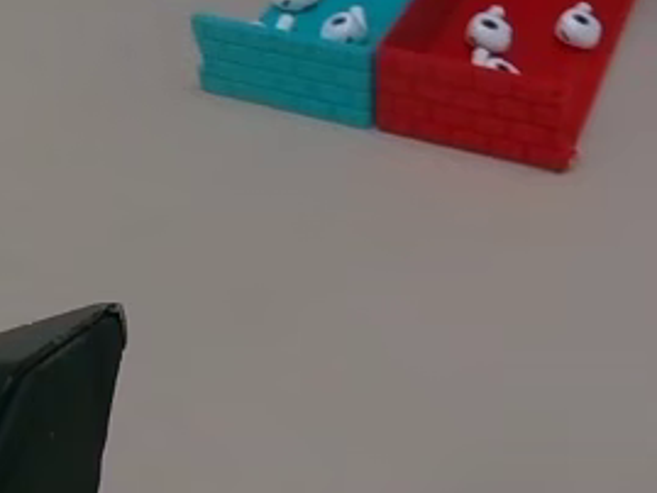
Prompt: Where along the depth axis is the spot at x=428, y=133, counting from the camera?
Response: The picture puts the spot at x=428, y=133 at a depth of 13.4 in.

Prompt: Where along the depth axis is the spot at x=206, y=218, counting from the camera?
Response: The picture puts the spot at x=206, y=218 at a depth of 12.4 in.

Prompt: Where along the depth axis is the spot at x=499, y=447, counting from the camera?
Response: The picture puts the spot at x=499, y=447 at a depth of 9.8 in.

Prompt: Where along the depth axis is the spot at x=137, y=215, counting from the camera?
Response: The picture puts the spot at x=137, y=215 at a depth of 12.5 in.

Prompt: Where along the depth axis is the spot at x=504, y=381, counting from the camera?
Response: The picture puts the spot at x=504, y=381 at a depth of 10.4 in.

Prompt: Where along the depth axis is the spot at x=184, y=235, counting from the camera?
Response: The picture puts the spot at x=184, y=235 at a depth of 12.2 in.

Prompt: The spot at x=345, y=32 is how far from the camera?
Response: Relative to the camera, the spot at x=345, y=32 sits at a depth of 14.7 in.

